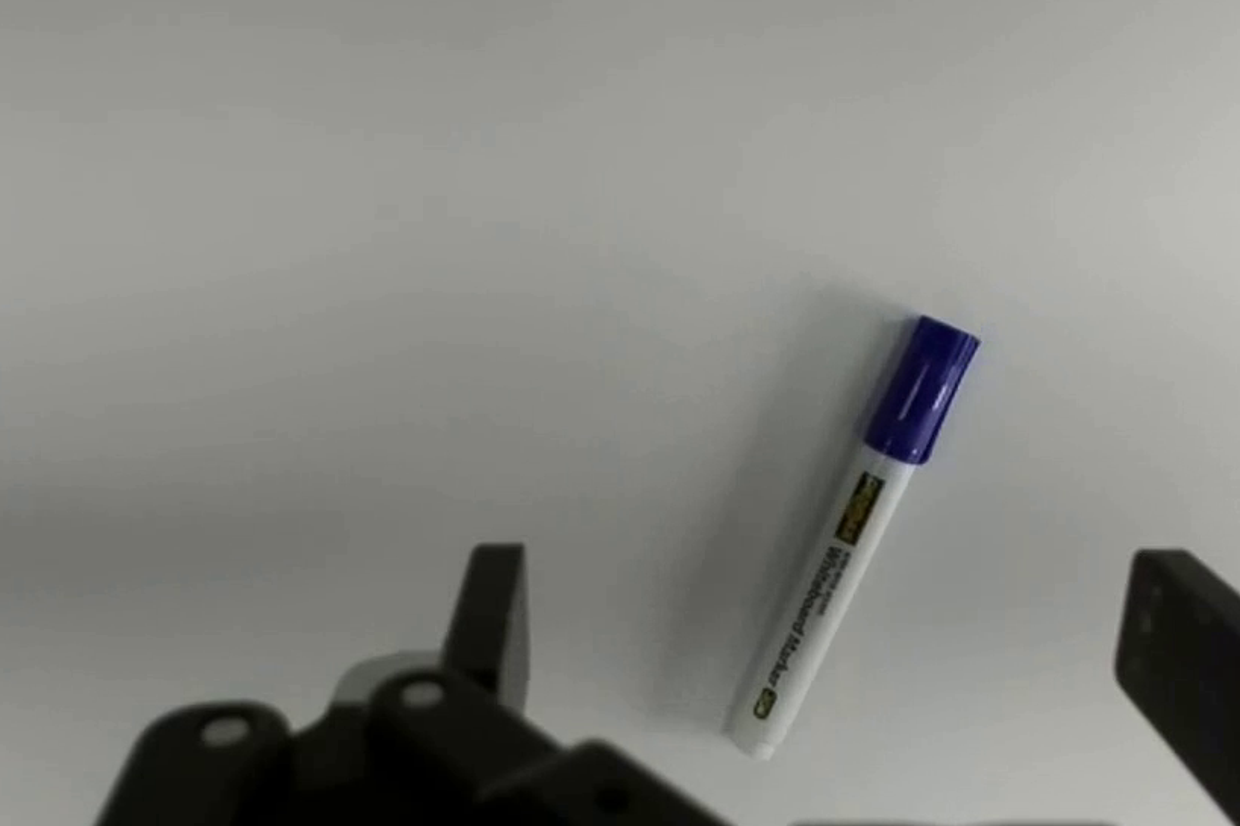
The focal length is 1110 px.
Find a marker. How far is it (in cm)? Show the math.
Position in the image: (910, 414)
Edge pixels: (745, 751), (952, 327)
Size in the image = sqrt((952 - 745)^2 + (751 - 327)^2) = 472 px
Physical size ≈ 13.2 cm
Depth = focal length * physical size / size in the image = 1110 * 13.2 / 472 = 31.0 cm
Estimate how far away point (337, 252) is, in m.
0.273
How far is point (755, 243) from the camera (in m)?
0.288
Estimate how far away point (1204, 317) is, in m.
0.315
